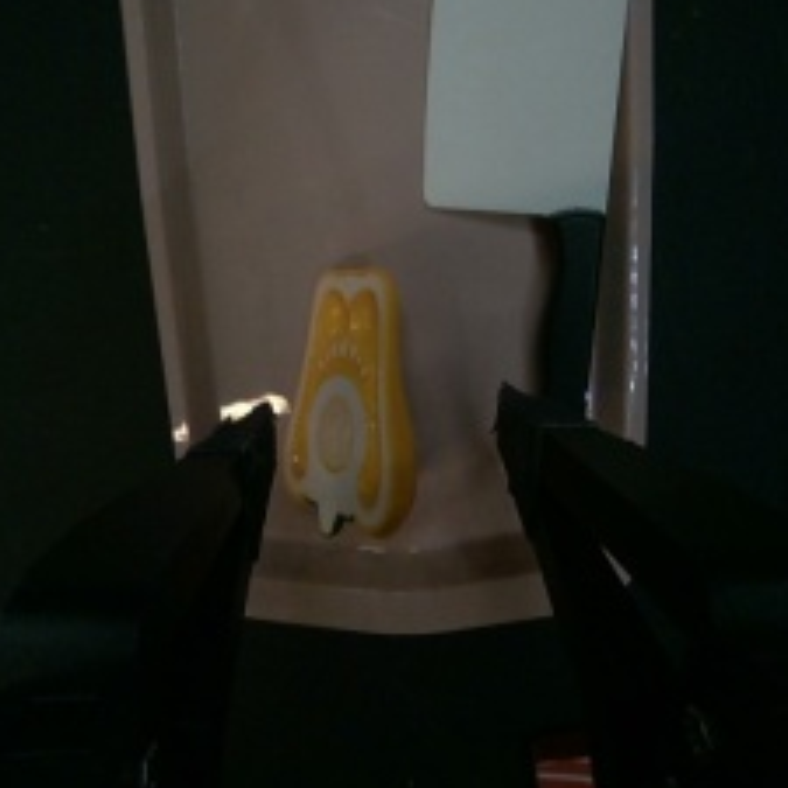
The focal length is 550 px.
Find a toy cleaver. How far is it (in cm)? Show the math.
Pixel: (534, 68)
Edge pixels: (425, 143), (606, 161)
Span in pixels = sqrt((606 - 425)**2 + (161 - 143)**2) = 182 px
True span ~ 5.7 cm
Distance from the camera = focal length * true span / span in pixels = 550 * 5.7 / 182 = 17.2 cm
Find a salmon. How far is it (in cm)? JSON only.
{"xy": [348, 436], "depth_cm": 17.5}
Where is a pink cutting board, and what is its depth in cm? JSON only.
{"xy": [243, 225], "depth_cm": 20.0}
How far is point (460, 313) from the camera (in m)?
0.190
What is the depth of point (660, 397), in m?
0.182
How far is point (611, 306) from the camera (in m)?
0.177
